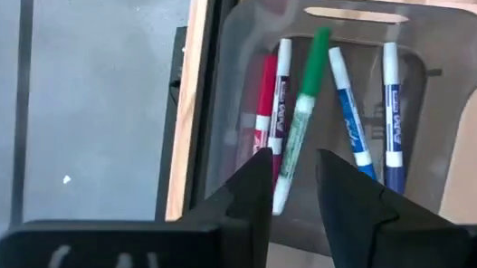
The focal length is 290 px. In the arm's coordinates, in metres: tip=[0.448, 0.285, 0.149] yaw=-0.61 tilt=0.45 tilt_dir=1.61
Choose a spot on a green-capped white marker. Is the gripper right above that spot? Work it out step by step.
Green-capped white marker: pixel (300, 119)
Spot straight below the gripper: (329, 139)
Offset right in the picture ~ -0.022 m
Offset up in the picture ~ 0.015 m
Picture right, in the arm's axes = (cos(yaw), sin(yaw)) = (cos(-0.61), sin(-0.61)) = (0.820, -0.573)
Picture up, in the arm's axes = (-sin(yaw), cos(yaw)) = (0.573, 0.820)
Move = offset right * picture right + offset up * picture up = -0.022 * (0.820, -0.573) + 0.015 * (0.573, 0.820) = (-0.009, 0.025) m
Target = tip + move = (0.448, 0.285) + (-0.009, 0.025) = (0.439, 0.310) m
Distance to move = sqrt((-0.009)**2 + 0.025**2) = 0.027 m
Lined up (within 0.02 m)? 0.027 >= 0.02, so no
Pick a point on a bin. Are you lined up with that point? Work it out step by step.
Bin: pixel (452, 38)
Spot straight below the gripper: (329, 139)
Offset right in the picture ~ 0.084 m
Offset up in the picture ~ 0.072 m
Picture right, in the arm's axes = (cos(yaw), sin(yaw)) = (cos(-0.61), sin(-0.61)) = (0.820, -0.573)
Picture up, in the arm's axes = (-sin(yaw), cos(yaw)) = (0.573, 0.820)
Move = offset right * picture right + offset up * picture up = 0.084 * (0.820, -0.573) + 0.072 * (0.573, 0.820) = (0.110, 0.011) m
Target = tip + move = (0.448, 0.285) + (0.110, 0.011) = (0.558, 0.296) m
Distance to move = sqrt(0.110**2 + 0.011**2) = 0.111 m
Lined up (within 0.02 m)? 0.111 >= 0.02, so no
